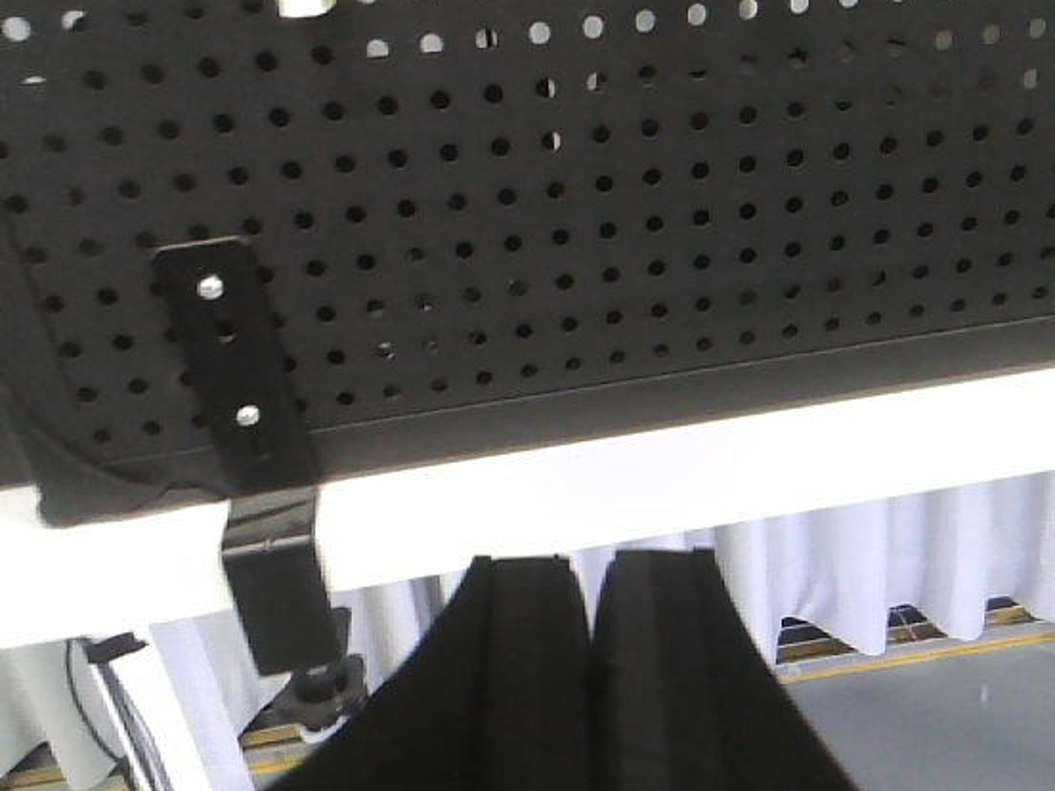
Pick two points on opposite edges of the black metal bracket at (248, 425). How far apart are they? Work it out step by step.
True size ≈ 14.7 cm
Edges: (206, 244), (306, 670)
Apparent size = √((306 - 206)² + (670 - 244)²) = 438 px
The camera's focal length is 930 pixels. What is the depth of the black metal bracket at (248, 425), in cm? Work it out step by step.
Distance = focal length · true size / apparent size = 930 · 14.7 / 438 = 31.2 cm
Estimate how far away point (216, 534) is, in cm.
31.7
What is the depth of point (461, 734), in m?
0.078
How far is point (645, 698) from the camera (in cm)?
8.3
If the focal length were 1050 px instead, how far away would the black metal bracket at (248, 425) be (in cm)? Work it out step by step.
Distance = focal length · true size / apparent size = 1050 · 14.7 / 438 = 35.2 cm
